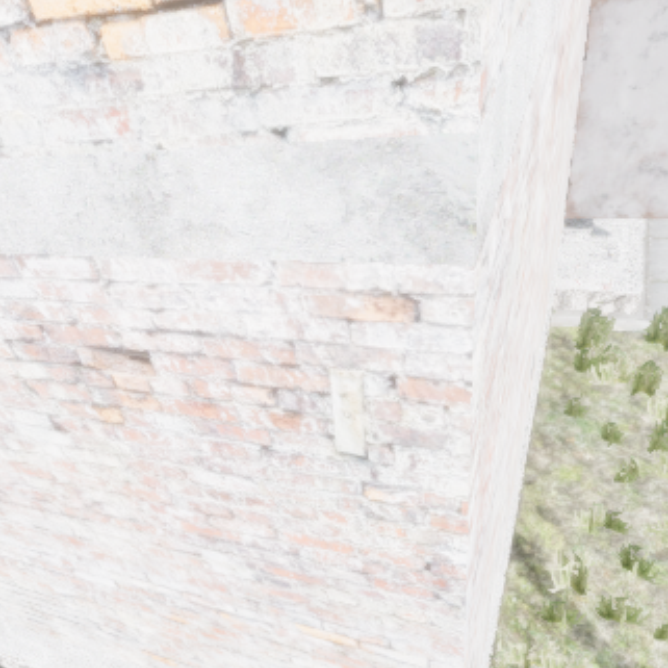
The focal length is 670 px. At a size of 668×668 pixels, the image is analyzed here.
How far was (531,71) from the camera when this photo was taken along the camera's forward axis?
2344 millimetres

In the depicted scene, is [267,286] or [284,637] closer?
[267,286]

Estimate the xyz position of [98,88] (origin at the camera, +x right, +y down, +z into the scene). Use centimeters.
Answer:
(-57, -57, 161)

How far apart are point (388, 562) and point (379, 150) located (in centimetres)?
155

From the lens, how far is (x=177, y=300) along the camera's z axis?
1.95m

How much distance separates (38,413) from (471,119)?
198 centimetres

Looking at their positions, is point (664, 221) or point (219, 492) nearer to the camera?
point (219, 492)

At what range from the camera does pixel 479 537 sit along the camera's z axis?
2.68 metres

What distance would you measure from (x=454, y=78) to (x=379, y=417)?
3.11 feet

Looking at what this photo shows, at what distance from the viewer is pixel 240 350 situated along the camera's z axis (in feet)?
6.56

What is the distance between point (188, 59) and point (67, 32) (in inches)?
11.9

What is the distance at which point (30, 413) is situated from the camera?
101 inches

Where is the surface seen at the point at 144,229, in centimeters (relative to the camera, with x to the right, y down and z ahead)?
(-53, -27, 183)

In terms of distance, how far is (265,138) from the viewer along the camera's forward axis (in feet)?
5.15

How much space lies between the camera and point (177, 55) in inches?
59.5

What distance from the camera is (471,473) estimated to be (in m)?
2.08

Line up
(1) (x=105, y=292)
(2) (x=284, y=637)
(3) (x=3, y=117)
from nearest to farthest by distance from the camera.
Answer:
1. (3) (x=3, y=117)
2. (1) (x=105, y=292)
3. (2) (x=284, y=637)

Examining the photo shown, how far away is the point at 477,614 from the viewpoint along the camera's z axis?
10.2 feet

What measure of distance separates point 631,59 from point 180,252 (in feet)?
21.1

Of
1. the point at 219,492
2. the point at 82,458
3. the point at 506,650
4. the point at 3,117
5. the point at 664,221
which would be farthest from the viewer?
the point at 664,221

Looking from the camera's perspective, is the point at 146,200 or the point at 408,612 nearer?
the point at 146,200

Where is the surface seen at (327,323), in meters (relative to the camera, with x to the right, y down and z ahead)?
(-0.03, -0.02, 1.84)

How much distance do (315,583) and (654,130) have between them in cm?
630
